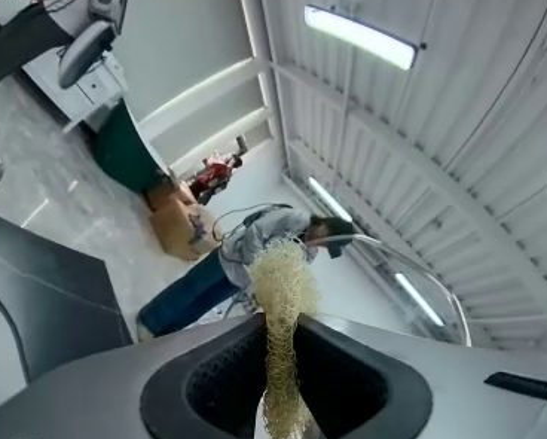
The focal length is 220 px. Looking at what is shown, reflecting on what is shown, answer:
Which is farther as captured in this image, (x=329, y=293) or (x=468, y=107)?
(x=329, y=293)

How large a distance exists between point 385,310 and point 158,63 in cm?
554.7

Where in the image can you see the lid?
(425, 280)

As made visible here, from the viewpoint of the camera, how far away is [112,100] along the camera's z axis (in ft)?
6.50

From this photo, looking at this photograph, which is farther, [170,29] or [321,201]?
[321,201]

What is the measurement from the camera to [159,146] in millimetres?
3163

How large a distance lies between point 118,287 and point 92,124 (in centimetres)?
198.7

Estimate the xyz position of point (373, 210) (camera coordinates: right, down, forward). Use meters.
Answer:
(1.719, -0.139, 3.675)

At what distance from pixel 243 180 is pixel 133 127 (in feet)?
8.94

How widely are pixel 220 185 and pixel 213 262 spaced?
7.766ft

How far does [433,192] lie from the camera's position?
7.460ft

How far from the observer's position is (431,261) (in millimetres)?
3058

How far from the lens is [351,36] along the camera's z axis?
144.0cm

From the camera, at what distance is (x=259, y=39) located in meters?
2.68

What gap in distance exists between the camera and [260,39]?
269.4 centimetres

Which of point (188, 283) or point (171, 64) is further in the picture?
point (171, 64)

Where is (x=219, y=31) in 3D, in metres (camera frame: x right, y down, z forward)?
(-0.724, -2.440, 2.357)

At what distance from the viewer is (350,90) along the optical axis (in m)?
2.17
